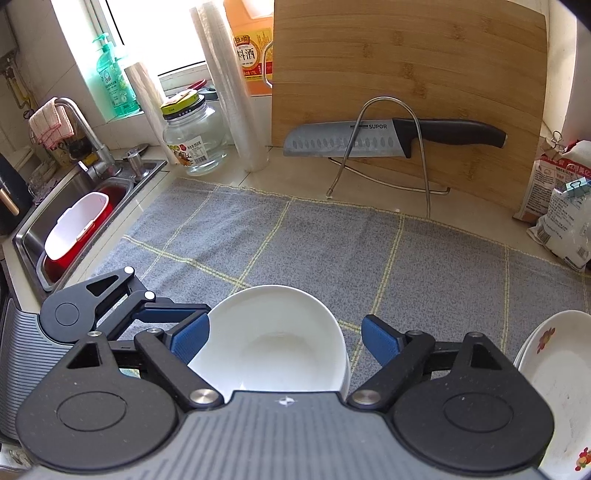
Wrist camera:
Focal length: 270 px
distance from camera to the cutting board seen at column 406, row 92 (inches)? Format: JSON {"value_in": 10}
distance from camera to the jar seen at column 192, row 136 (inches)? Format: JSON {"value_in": 17}
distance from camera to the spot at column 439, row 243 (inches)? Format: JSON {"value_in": 11}
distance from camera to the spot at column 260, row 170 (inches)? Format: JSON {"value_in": 18}
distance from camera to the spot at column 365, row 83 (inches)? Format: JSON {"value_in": 11}
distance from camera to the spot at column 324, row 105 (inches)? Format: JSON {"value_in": 12}
